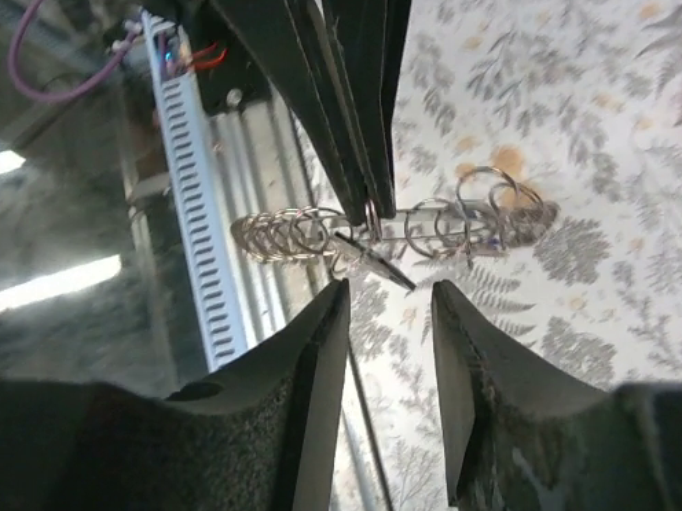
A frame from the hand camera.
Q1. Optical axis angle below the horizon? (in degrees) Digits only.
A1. 75

